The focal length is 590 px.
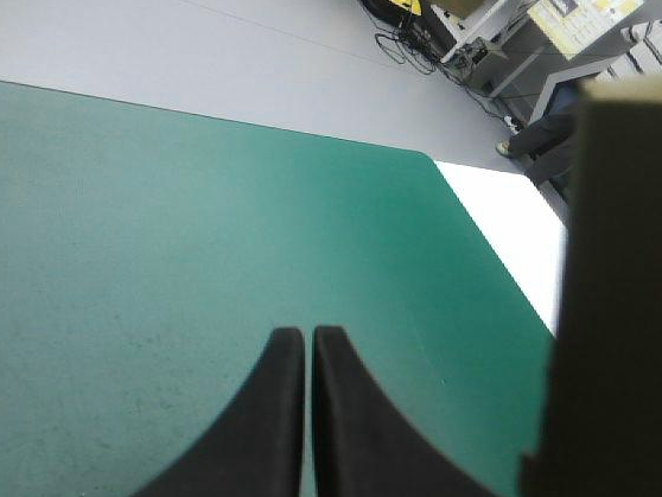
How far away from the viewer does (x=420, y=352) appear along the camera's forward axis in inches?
26.22

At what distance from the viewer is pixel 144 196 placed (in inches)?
21.17

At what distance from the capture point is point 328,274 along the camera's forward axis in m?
0.643

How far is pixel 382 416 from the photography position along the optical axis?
85 mm

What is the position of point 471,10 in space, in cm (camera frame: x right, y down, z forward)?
(92.3, -157.2, 384.0)

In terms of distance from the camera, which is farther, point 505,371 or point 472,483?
point 505,371

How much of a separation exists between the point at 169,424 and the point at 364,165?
0.511m

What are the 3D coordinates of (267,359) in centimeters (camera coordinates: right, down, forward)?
(-1.1, 1.9, 9.9)

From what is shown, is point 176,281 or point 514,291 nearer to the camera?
point 176,281

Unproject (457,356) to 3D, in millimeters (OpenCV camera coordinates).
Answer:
(148, 126, 706)

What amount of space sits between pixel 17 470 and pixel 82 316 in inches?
4.51

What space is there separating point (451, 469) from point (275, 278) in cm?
51.9

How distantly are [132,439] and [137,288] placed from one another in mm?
122

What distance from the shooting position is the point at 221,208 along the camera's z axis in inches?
23.49

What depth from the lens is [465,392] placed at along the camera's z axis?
676 millimetres

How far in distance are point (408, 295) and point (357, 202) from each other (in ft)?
0.468

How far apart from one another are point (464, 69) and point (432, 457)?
421.8cm

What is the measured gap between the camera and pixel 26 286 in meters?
0.419

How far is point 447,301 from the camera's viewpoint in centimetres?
76.5

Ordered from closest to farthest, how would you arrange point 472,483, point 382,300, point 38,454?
1. point 472,483
2. point 38,454
3. point 382,300

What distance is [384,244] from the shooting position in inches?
29.55

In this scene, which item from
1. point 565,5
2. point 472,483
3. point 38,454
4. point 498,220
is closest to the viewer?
point 472,483

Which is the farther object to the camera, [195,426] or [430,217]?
[430,217]
